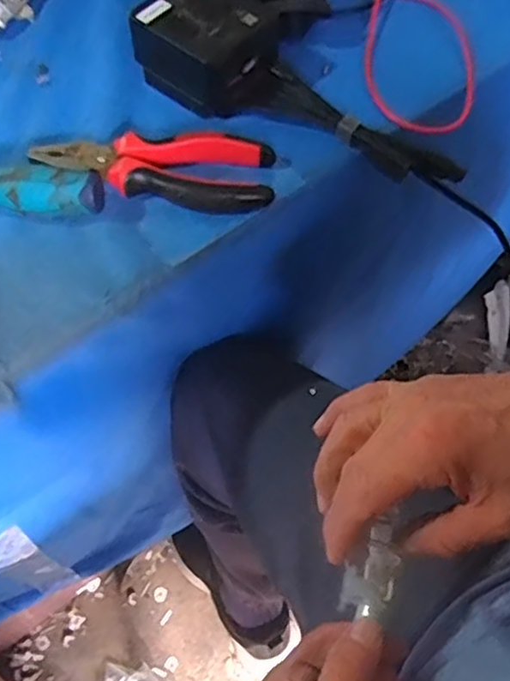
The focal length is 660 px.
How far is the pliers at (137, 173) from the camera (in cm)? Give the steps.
Edges: (28, 157), (276, 157)
True size across the line of sight ≈ 16.6 cm
Size in the image = 276 − 28 = 248 px
Depth = focal length × true size ÷ size in the image = 660 × 16.6 ÷ 248 = 44.2 cm
